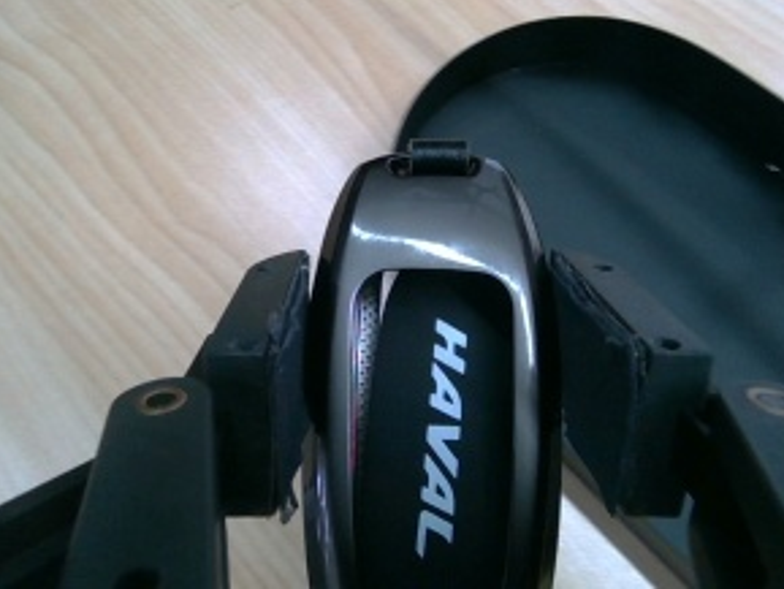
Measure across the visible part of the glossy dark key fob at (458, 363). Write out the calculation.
True size ≈ 3.4 cm
Opposite edges: (310, 363), (543, 363)
Size in the image = 543 - 310 = 233 px
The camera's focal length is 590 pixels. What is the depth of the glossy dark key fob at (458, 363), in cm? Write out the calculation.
Depth = focal length * true size / size in the image = 590 * 3.4 / 233 = 8.6 cm
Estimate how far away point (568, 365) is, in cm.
8.7
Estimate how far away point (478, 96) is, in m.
0.259
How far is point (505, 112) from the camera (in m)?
0.257
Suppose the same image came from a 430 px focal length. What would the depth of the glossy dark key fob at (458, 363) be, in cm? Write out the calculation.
Depth = focal length * true size / size in the image = 430 * 3.4 / 233 = 6.3 cm
